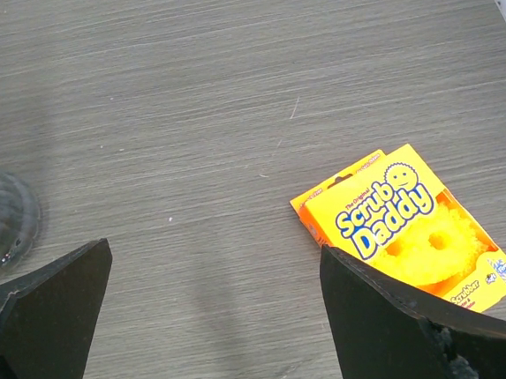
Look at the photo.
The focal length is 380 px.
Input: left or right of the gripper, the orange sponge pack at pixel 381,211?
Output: To bring the tool in line with the orange sponge pack at pixel 381,211, nudge it right.
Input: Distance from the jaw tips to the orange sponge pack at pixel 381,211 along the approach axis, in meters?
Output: Only counting the approach direction, the orange sponge pack at pixel 381,211 is forward of the fingertip plane by 0.107 m.
